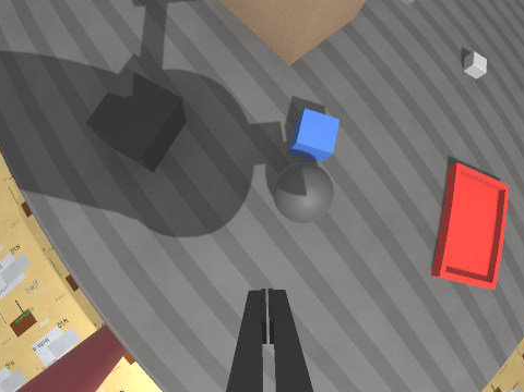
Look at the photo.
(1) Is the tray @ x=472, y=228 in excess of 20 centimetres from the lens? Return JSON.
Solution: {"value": true}
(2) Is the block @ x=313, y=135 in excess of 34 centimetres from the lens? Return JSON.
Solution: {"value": false}
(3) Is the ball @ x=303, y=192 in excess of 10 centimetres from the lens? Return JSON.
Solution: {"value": true}
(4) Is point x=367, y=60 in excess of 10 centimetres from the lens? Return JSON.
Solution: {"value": true}
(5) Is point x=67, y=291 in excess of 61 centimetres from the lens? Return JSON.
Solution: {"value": true}
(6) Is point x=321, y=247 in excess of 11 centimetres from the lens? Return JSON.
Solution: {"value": true}
